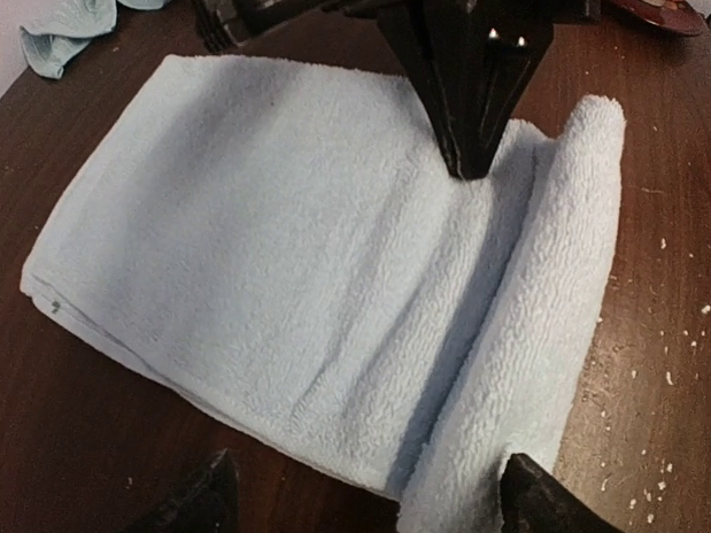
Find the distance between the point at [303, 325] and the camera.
5 in

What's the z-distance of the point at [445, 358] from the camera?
5 in

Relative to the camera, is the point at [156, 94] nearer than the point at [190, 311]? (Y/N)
N

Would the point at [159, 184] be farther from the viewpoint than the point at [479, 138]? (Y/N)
Y

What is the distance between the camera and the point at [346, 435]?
5 in

